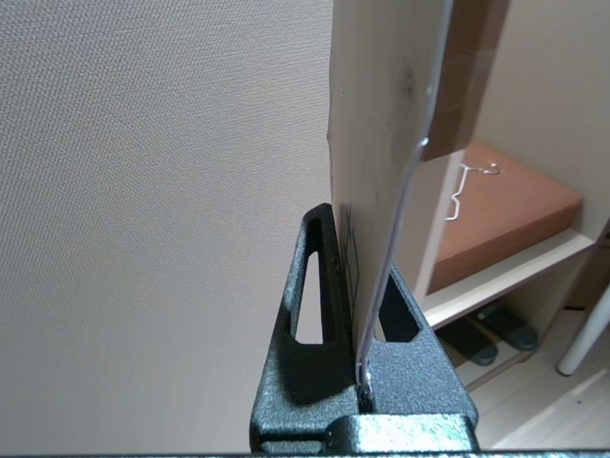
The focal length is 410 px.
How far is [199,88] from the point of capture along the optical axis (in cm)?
18.8

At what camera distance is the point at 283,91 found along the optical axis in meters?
0.21

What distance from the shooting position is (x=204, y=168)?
0.21m

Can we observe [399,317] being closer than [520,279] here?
Yes

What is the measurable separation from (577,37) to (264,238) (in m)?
0.89

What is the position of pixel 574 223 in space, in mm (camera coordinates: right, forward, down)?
(609, 939, -12)

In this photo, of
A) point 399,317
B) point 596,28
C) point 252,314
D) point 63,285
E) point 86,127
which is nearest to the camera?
point 399,317

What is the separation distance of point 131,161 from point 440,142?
19.8 centimetres

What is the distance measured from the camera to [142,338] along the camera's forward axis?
0.809ft

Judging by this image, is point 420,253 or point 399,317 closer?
point 399,317

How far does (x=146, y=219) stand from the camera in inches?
8.17

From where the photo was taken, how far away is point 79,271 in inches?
7.94

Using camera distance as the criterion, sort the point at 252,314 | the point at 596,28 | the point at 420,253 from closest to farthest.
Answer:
the point at 252,314
the point at 420,253
the point at 596,28

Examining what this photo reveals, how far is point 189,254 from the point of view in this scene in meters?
0.23

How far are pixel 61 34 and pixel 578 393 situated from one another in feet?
4.35

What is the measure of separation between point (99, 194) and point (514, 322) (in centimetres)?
117.6

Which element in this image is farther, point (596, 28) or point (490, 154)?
point (490, 154)

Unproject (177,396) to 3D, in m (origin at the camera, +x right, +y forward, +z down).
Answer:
(-0.091, 0.293, 0.120)

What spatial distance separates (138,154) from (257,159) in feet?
0.21

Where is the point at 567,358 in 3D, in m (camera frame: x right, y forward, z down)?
(0.695, 1.090, 0.342)

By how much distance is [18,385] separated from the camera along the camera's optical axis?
215 mm

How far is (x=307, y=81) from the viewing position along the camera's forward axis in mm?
217

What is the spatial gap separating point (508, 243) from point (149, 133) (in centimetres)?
78.5
